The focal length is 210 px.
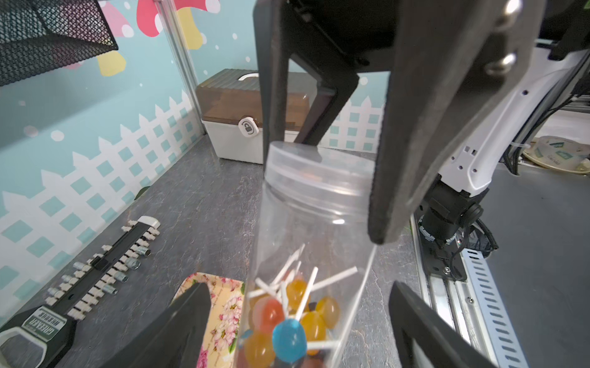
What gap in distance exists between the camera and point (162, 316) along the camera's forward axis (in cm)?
7.5

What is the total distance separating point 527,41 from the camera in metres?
0.06

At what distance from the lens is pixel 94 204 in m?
0.52

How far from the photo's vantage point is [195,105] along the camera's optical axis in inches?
30.89

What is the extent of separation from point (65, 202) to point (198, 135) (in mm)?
442

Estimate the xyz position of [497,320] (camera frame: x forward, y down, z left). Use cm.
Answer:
(34.1, 20.8, -33.0)

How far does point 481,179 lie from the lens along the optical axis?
0.33 metres

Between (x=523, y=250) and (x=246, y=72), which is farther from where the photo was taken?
(x=246, y=72)

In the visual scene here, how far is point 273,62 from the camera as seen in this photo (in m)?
0.09

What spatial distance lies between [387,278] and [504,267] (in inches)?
9.05

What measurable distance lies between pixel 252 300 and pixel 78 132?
0.62 meters

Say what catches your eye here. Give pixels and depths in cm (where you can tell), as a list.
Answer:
- candies [288,339]: 9.1 cm
- jar [312,223]

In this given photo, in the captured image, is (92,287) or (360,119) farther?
(360,119)

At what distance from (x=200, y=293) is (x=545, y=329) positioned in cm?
52.6

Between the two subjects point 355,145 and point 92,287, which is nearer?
point 92,287

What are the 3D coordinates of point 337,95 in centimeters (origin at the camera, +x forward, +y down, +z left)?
(11.9, -4.8, -2.5)

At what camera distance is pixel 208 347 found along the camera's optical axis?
0.33 m

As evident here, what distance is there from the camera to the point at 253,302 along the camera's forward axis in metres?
0.10
